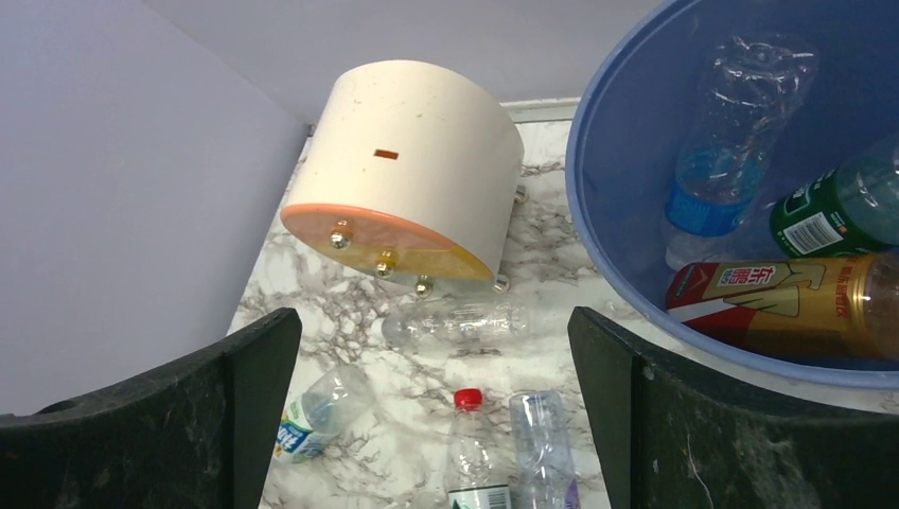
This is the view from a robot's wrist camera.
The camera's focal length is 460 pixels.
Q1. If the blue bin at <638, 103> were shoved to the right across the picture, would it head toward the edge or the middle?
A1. the edge

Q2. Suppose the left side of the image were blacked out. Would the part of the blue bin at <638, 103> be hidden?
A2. no

